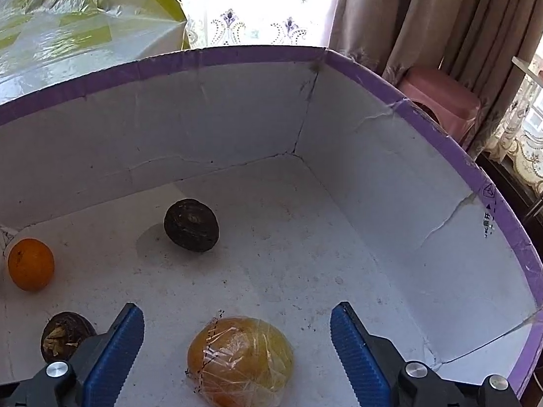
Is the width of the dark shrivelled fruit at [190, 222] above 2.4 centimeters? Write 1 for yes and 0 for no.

1

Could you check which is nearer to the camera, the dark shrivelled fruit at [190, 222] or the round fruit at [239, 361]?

The round fruit

